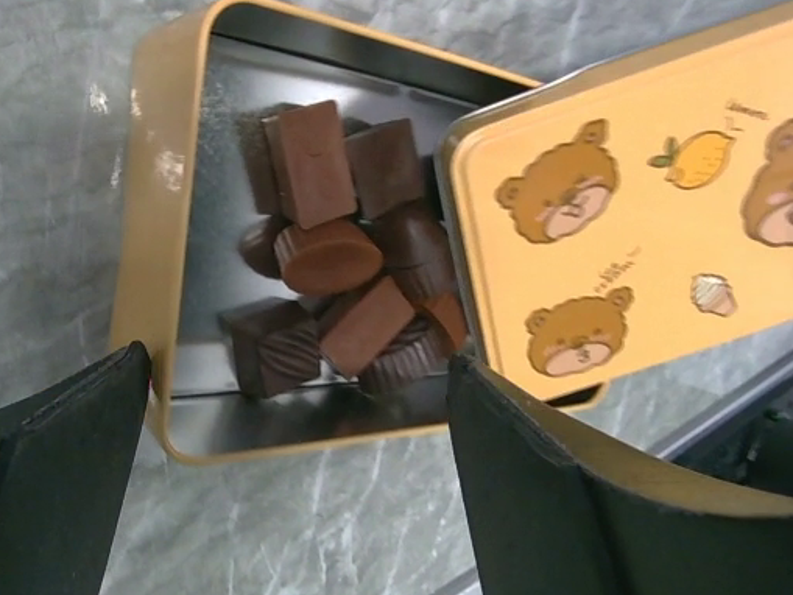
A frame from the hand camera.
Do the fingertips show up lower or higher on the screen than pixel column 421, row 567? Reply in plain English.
The fingertips are higher in the photo.
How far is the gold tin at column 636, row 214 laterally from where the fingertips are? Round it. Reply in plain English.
Something like 0.11m to the right.
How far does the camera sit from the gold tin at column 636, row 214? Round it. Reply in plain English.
That's 0.20m.
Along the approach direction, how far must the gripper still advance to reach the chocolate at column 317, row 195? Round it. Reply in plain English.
The chocolate at column 317, row 195 is 0.06m ahead.
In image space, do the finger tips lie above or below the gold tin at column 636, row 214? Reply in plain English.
In the image, the finger tips are below the gold tin at column 636, row 214.
